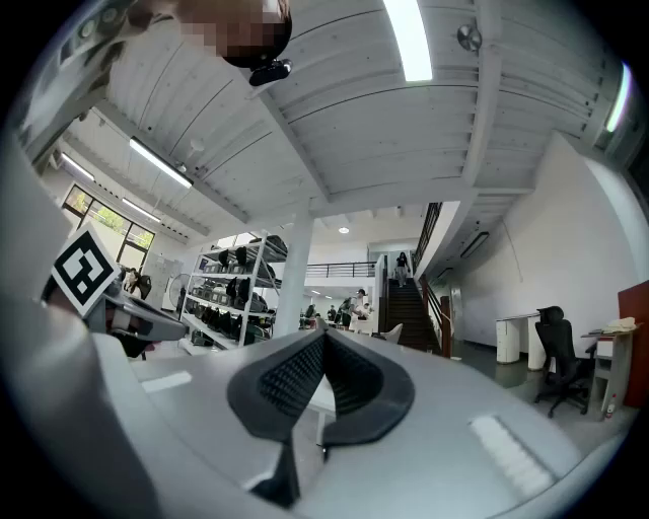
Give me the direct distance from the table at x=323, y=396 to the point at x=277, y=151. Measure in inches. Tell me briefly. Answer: Straight-line distance, the table at x=323, y=396 to the point at x=277, y=151: 90.0 in.
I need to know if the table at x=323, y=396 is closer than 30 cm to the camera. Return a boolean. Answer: false
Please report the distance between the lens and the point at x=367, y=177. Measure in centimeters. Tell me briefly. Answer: The z-distance from the camera to the point at x=367, y=177 is 190.4 cm.
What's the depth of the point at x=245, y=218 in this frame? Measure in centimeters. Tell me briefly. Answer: The depth of the point at x=245, y=218 is 296.4 cm.
